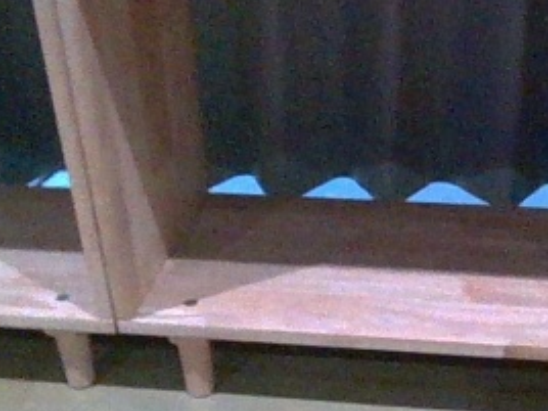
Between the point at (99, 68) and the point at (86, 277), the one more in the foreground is the point at (99, 68).
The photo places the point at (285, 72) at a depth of 1027 millimetres.
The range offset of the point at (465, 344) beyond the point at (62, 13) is 125 millimetres.
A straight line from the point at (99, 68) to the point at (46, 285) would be 272 millimetres long.
